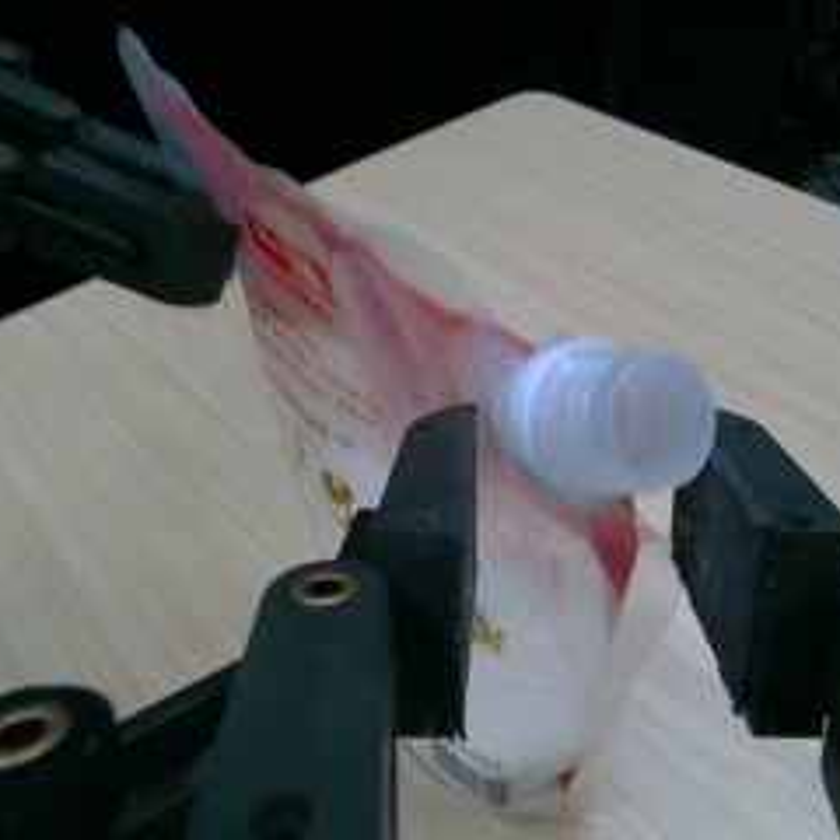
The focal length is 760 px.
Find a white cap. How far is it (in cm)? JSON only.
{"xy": [603, 421], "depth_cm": 7.4}
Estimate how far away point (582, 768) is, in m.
0.25
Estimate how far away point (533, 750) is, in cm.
18.1
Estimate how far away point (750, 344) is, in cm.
39.0
